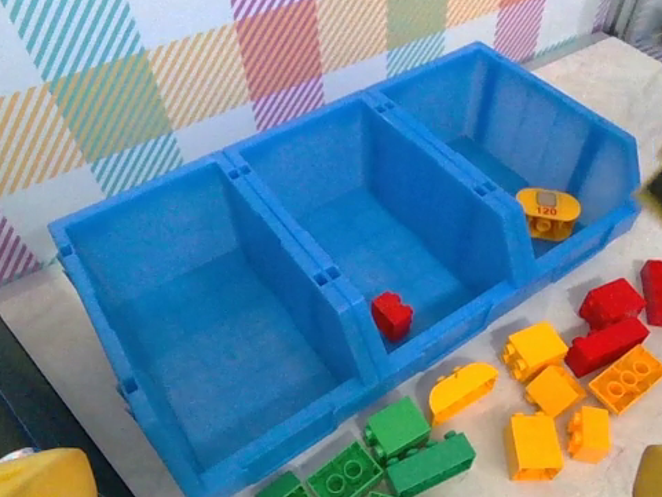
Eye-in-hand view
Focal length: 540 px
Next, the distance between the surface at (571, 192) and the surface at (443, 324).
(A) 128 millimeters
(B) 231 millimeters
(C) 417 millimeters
(B) 231 millimeters
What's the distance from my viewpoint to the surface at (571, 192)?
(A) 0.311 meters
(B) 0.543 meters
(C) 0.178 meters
(B) 0.543 meters
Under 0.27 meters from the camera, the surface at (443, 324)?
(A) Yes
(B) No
(B) No
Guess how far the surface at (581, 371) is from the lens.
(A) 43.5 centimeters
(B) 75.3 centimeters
(A) 43.5 centimeters
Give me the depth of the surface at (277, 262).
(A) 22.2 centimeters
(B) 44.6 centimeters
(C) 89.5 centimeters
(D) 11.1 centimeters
(B) 44.6 centimeters
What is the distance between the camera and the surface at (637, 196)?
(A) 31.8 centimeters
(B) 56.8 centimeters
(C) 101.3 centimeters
(A) 31.8 centimeters
